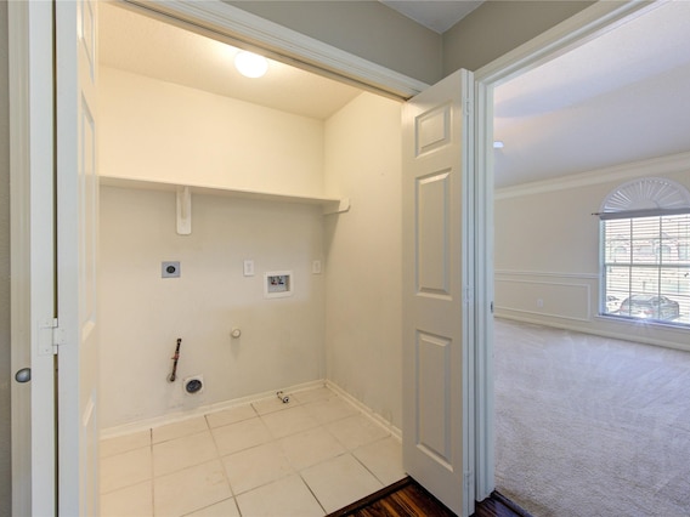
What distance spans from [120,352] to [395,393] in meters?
1.95

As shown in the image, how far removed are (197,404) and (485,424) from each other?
2028mm

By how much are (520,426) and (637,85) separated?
3.10 meters

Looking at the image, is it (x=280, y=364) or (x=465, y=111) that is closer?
(x=465, y=111)

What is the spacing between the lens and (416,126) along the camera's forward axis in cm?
167

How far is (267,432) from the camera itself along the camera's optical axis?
2121 mm

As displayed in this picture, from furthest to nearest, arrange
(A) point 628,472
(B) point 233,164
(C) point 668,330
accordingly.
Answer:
(C) point 668,330 → (B) point 233,164 → (A) point 628,472

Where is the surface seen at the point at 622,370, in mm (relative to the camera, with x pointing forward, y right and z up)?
(3392, 2919, -1190)

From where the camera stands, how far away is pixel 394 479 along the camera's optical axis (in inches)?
67.8

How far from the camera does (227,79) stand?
2.17 m

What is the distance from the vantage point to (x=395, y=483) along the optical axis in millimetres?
1690

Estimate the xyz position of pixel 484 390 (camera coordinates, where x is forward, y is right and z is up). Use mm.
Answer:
(1567, 689, -661)

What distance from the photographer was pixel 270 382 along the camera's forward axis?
8.66 ft

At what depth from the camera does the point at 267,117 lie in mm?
2602

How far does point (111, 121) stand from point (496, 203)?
6.23m

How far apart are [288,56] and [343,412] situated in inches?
94.3

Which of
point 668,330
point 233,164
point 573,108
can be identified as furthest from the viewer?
point 668,330

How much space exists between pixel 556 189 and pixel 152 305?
19.7ft

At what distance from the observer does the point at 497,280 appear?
6.25 m

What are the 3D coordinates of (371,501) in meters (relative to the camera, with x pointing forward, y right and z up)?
(1.55, 0.13, -1.24)

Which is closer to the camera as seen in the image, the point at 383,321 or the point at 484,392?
the point at 484,392

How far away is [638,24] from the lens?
206 cm
